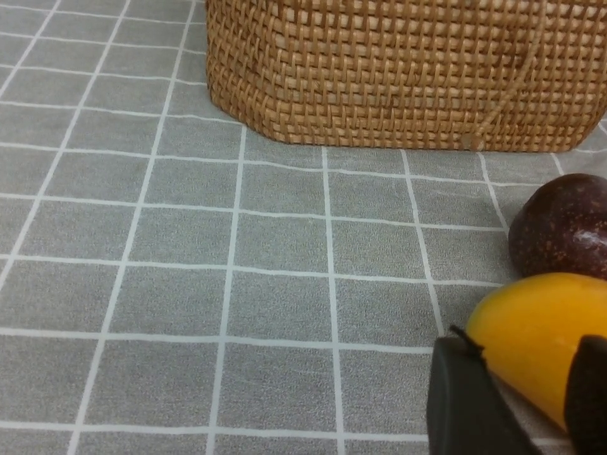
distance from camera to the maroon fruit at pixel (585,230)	24 centimetres.
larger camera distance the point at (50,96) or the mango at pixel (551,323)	The point at (50,96).
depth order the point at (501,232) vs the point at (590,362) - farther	The point at (501,232).
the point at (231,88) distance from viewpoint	33 centimetres.
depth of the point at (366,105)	32 centimetres.
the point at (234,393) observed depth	22 centimetres.
